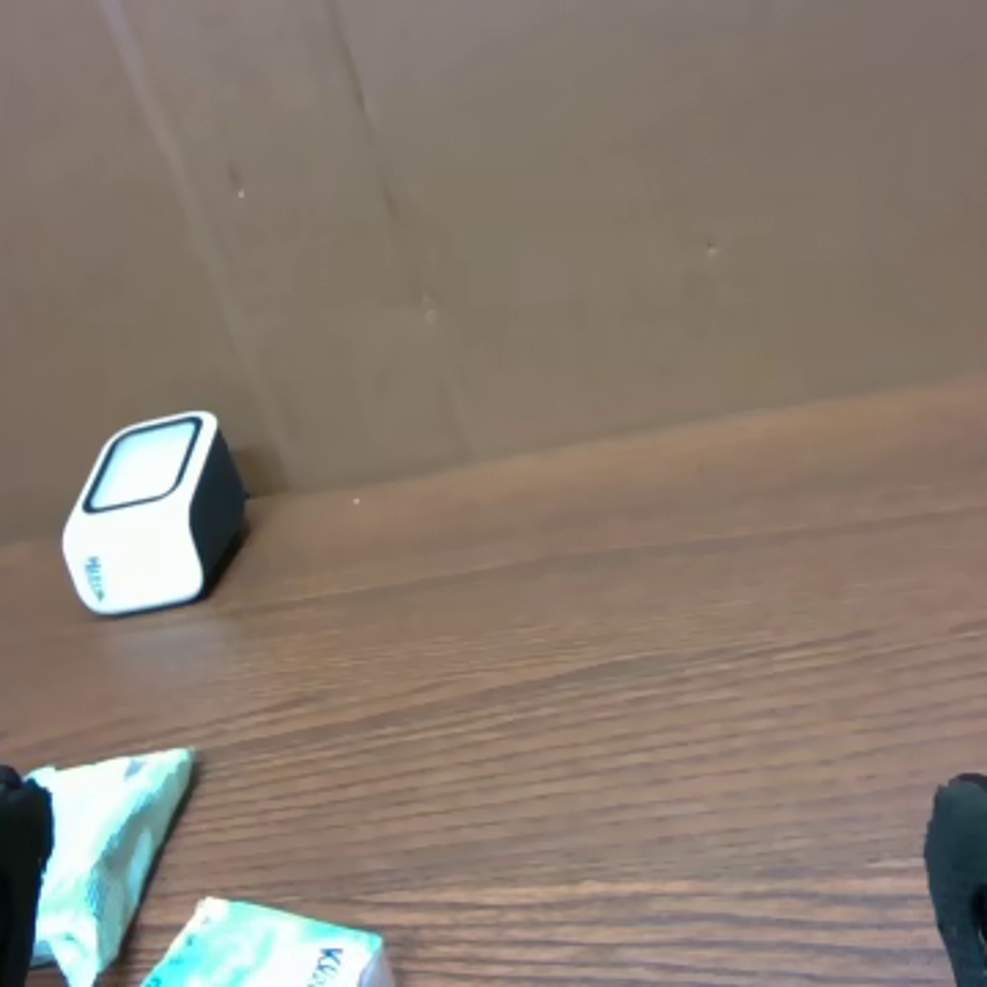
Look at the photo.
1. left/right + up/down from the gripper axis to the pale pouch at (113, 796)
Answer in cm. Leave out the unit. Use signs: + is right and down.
(-16.8, 20.3)
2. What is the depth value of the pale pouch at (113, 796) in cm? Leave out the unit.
37.6
